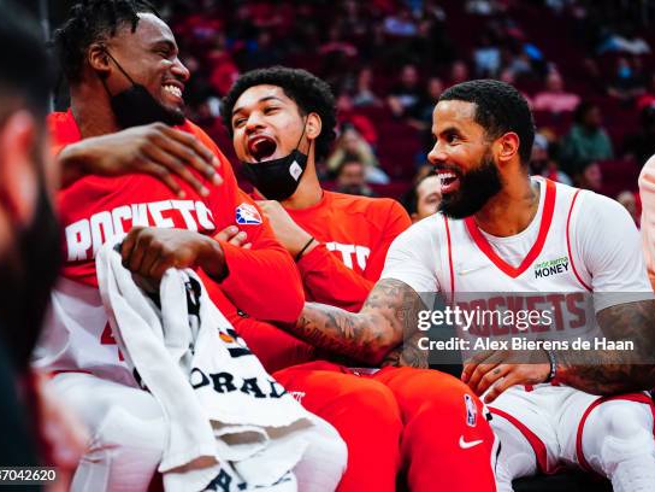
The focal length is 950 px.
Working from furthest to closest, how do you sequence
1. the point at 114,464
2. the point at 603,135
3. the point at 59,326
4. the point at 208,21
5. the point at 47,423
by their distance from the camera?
the point at 208,21, the point at 603,135, the point at 59,326, the point at 114,464, the point at 47,423

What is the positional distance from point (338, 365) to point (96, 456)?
3.24 ft

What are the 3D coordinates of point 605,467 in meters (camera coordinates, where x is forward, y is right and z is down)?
(2.42, 0.71, 0.56)

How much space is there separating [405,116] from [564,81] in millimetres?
3431

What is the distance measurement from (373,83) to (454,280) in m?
8.66

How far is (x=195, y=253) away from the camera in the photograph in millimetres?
2077

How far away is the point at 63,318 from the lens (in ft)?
7.30

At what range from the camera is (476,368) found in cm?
261

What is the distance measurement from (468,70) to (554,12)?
11.0ft

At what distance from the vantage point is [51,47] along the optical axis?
2.68 meters

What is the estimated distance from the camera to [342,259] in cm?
315

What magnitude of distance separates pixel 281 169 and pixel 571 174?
18.2 ft

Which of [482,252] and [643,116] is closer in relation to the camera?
[482,252]

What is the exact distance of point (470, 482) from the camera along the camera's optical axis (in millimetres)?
2239

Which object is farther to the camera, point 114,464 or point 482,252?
point 482,252

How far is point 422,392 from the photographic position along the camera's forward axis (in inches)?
94.1

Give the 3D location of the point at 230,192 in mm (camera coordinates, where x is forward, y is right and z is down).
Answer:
(2532, -258, -142)

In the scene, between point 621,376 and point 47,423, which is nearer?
point 47,423

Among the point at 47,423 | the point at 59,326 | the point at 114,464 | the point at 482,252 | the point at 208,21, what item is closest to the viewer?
the point at 47,423

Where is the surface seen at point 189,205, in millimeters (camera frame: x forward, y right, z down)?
(2373, -343, -100)

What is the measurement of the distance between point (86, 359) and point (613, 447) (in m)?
1.31

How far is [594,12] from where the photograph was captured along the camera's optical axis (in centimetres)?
1464

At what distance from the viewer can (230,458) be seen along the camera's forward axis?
6.18 ft
